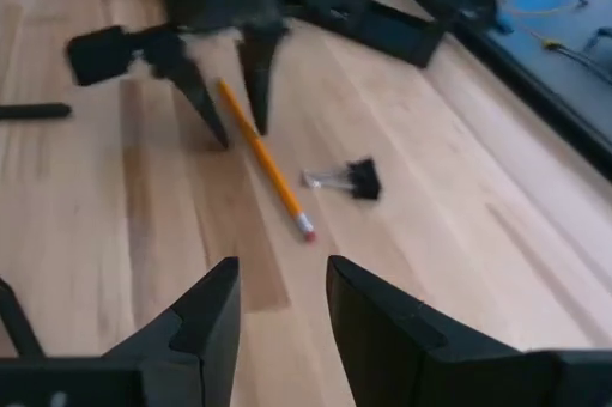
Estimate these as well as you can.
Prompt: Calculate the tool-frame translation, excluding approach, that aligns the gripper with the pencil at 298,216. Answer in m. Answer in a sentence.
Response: The in-plane displacement from the gripper axis to the pencil at 298,216 amounts to 0.02 metres right and 0.04 metres down.

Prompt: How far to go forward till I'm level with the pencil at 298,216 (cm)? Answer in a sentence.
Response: The pencil at 298,216 lies ahead of the gripper tips, along the gripper axis, by 15 centimetres.

